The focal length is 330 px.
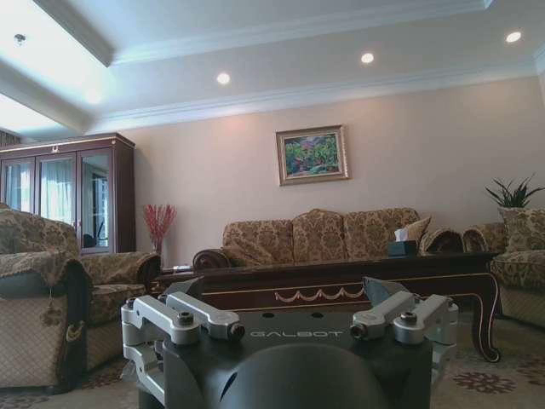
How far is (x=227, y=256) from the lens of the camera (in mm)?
3059

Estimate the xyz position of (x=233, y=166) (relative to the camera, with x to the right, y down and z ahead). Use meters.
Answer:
(-0.414, -0.493, 4.050)

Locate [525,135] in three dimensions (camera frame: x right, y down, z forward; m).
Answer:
(2.861, -0.792, 3.656)

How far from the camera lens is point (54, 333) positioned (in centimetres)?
161.8

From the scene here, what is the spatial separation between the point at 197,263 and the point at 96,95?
2.469m

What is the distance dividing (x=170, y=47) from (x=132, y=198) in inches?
72.51

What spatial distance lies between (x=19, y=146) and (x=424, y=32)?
4.629 meters

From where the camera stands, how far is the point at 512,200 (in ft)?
10.799

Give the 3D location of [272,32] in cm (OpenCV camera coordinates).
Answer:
(3.9, -162.7, 309.0)

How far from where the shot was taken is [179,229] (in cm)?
402.8

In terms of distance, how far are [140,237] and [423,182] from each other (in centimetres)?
339.0

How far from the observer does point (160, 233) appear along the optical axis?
12.809 feet

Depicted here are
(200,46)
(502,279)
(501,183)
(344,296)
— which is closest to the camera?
(344,296)

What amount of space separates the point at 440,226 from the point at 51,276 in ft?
11.701

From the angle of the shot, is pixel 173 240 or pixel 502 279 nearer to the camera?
pixel 502 279

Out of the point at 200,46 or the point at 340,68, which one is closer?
the point at 200,46

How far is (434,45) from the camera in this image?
3378mm

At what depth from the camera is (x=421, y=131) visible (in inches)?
150.06

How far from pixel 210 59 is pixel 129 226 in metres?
2.118

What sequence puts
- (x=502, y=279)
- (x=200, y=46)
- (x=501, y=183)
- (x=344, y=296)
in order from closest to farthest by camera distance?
(x=344, y=296)
(x=502, y=279)
(x=200, y=46)
(x=501, y=183)

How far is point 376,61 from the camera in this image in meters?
3.599

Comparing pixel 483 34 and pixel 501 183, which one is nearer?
pixel 483 34

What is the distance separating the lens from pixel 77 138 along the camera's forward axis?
384.5 centimetres
